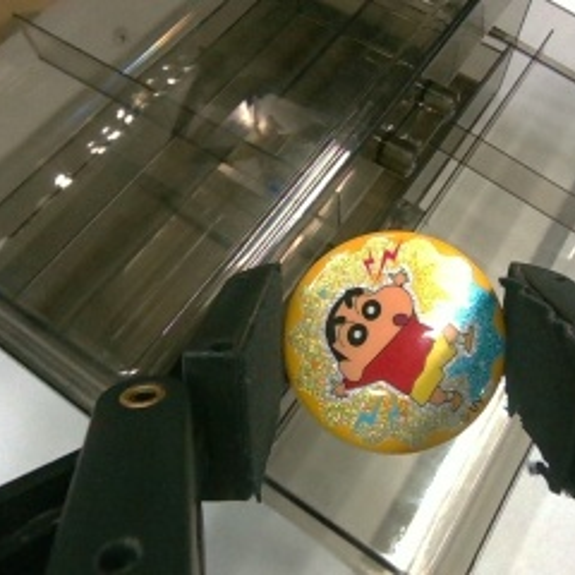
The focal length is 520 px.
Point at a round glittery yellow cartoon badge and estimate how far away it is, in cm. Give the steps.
Position in the image: (391, 317)
Endpoints: (395, 233), (395, 451)
Span in pixels = 451 - 233 = 218 px
Actual span ~ 3.7 cm
Depth = focal length * actual span / span in pixels = 520 * 3.7 / 218 = 8.8 cm
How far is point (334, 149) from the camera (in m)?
0.136
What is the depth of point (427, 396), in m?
0.087
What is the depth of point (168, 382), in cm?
7.2
